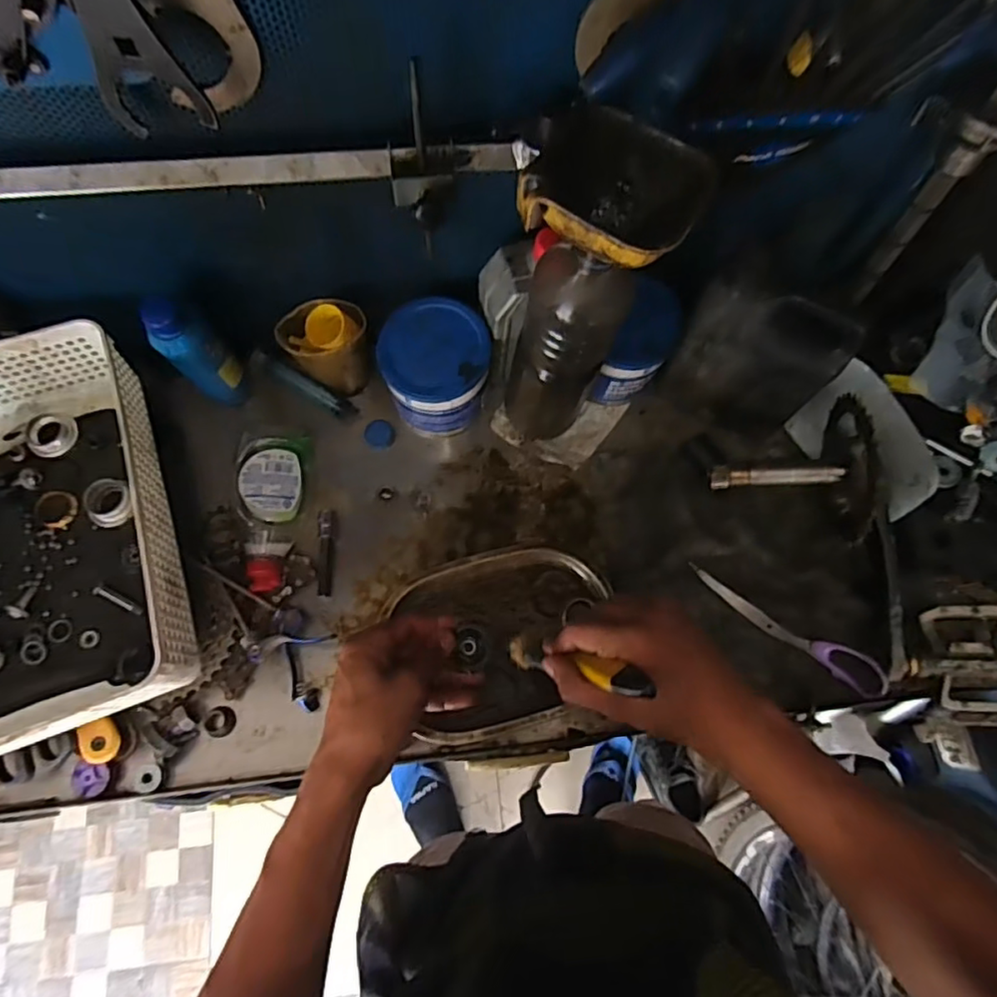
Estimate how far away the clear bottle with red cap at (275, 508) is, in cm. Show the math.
Opposite edges: (269, 436), (277, 596)
Real size ≈ 15.5 cm
Size in the image = √((277 - 269)² + (596 - 436)²) = 160 px
Focal length ≈ 610 px
Depth = focal length × real size / size in the image = 610 × 15.5 / 160 = 59.1 cm
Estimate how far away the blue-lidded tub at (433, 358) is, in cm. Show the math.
Opposite edges: (434, 296), (434, 436)
Real size ≈ 13.9 cm
Size in the image = 436 - 296 = 140 px
Depth = focal length × real size / size in the image = 610 × 13.9 / 140 = 60.6 cm
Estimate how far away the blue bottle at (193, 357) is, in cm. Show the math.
Opposite edges: (141, 305), (244, 399)
Real size ≈ 13.0 cm
Size in the image = √((244 - 141)² + (399 - 305)²) = 139 px
Depth = focal length × real size / size in the image = 610 × 13.0 / 139 = 57.1 cm
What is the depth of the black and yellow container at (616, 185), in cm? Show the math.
Opposite edges: (543, 137), (701, 216)
Real size ≈ 10.8 cm
Size in the image = √((701 - 543)² + (216 - 137)²) = 177 px
Depth = focal length × real size / size in the image = 610 × 10.8 / 177 = 37.2 cm
